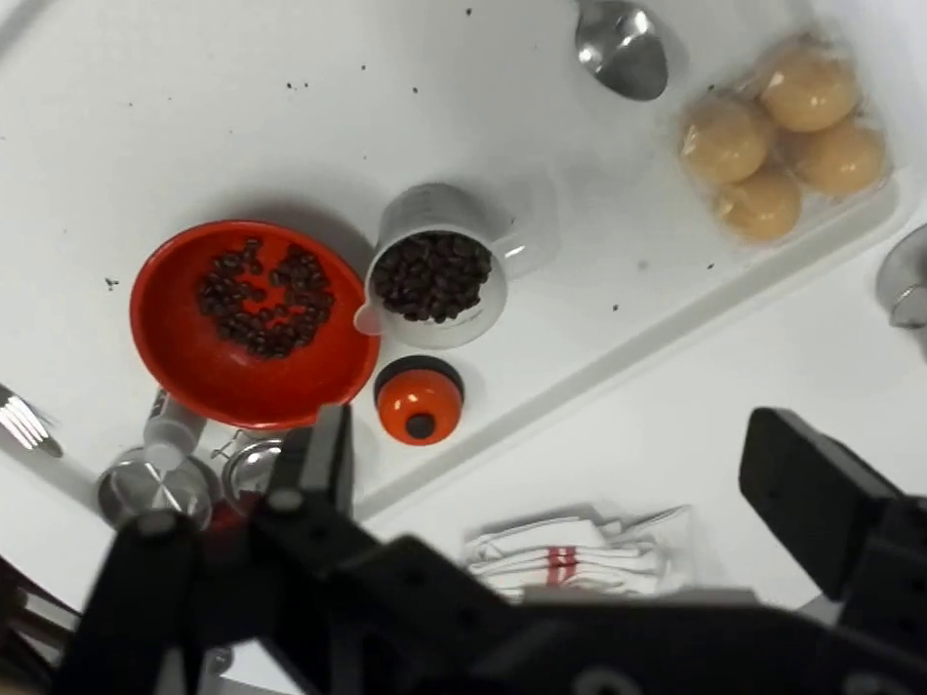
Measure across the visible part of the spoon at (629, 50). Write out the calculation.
Actual size: about 5.2 cm
Endpoints: (578, 50), (665, 50)
Size in the image = 665 - 578 = 87 px
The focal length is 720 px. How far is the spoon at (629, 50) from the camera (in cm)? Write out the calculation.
Distance from the camera = focal length * actual size / size in the image = 720 * 5.2 / 87 = 43.0 cm
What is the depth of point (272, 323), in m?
0.521
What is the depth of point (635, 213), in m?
0.483
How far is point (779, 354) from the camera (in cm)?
56.3
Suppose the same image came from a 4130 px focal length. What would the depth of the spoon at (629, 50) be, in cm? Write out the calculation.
Distance from the camera = focal length * actual size / size in the image = 4130 * 5.2 / 87 = 246.9 cm
